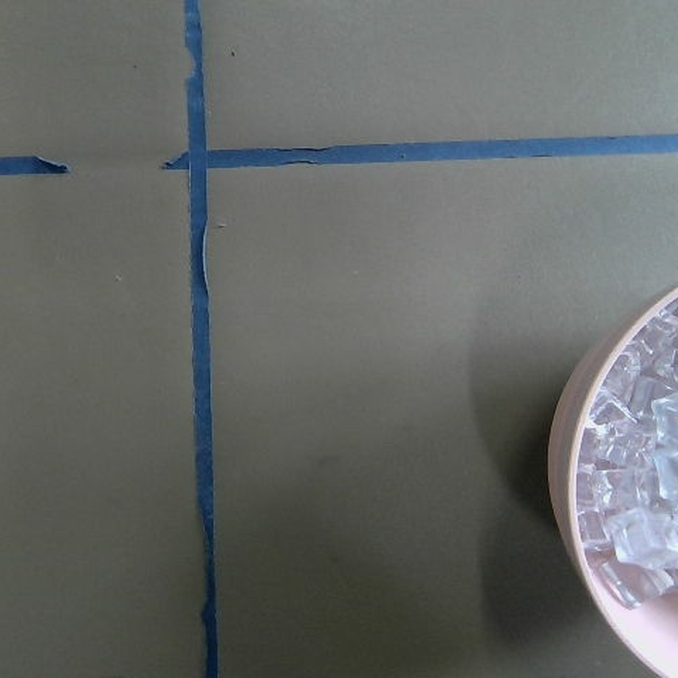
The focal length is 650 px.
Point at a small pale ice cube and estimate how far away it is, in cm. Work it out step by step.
Pixel: (634, 585)
Endpoints: (602, 578), (663, 593)
Apparent span = √((663 - 602)² + (593 - 578)²) = 63 px
Real span ≈ 3.2 cm
Depth = focal length · real span / apparent span = 650 · 3.2 / 63 = 33.0 cm
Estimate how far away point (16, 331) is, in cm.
37.2
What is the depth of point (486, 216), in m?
0.365
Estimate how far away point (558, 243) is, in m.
0.365
